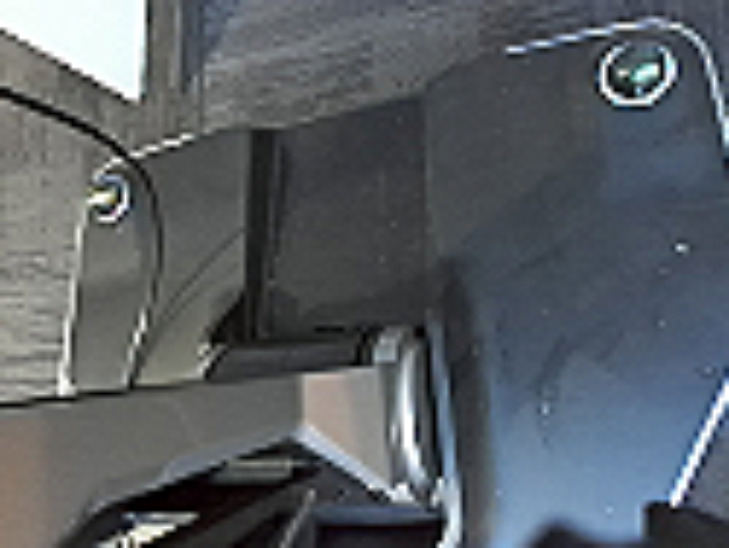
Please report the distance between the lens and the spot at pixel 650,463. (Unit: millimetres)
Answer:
The camera is 337 mm from the spot at pixel 650,463.
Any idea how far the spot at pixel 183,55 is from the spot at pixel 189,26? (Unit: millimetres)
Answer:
Close to 53 mm.
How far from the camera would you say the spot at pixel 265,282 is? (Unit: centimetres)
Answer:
About 50.8 cm.
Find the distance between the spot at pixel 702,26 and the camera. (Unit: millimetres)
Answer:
It's roughly 627 mm from the lens.
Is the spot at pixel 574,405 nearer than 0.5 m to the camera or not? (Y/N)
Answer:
Y
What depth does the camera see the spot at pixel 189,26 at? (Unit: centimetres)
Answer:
The spot at pixel 189,26 sits about 92.6 cm away.
